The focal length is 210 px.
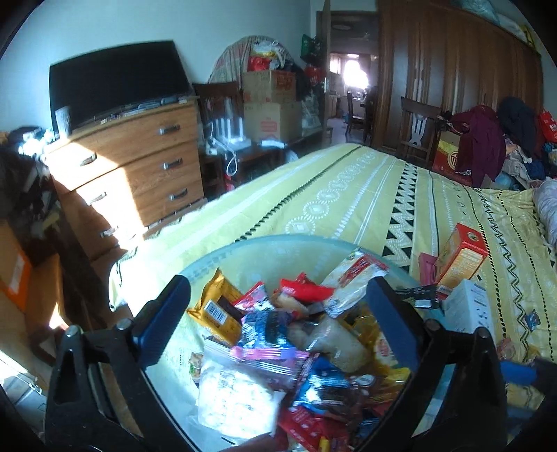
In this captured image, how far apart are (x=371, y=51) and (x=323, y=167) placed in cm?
378.2

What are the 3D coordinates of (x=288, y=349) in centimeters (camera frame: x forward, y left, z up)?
(16.4, -1.2, -11.3)

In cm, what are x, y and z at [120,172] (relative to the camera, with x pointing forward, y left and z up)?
(74.2, 67.5, 21.3)

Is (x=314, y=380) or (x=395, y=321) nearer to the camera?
(x=395, y=321)

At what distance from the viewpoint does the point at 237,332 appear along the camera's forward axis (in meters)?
0.227

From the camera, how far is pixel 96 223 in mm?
709

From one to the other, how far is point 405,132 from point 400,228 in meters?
1.618

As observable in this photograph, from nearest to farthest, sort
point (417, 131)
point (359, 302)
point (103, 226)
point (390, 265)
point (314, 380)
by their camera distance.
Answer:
point (314, 380), point (359, 302), point (390, 265), point (103, 226), point (417, 131)

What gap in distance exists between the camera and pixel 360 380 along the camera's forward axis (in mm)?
137

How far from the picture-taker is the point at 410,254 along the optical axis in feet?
1.511

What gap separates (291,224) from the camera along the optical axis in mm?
535

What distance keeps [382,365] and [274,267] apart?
196mm

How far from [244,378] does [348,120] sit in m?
4.413

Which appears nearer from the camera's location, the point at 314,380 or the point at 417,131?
the point at 314,380

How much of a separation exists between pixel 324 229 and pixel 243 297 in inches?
12.82

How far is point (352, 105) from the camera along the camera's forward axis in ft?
11.892

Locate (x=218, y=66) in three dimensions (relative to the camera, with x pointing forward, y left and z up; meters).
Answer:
(1.281, 0.434, 1.188)

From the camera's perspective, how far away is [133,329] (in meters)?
0.061

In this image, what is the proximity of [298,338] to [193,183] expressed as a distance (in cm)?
109.0

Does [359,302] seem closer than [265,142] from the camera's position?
Yes

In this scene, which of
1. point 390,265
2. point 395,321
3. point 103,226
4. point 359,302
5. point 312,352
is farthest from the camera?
point 103,226

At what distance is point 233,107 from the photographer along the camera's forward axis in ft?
4.907

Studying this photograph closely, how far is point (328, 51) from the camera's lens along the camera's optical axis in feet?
5.868
